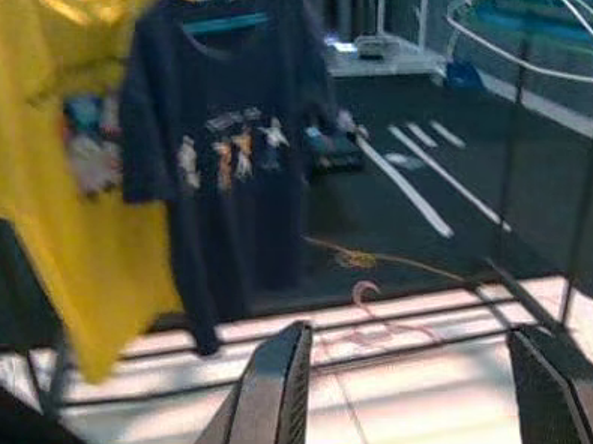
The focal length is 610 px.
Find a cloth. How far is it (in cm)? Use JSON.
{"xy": [216, 105], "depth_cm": 82.7}
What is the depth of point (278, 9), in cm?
85.9
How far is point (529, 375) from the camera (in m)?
0.10
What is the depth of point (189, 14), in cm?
75.9
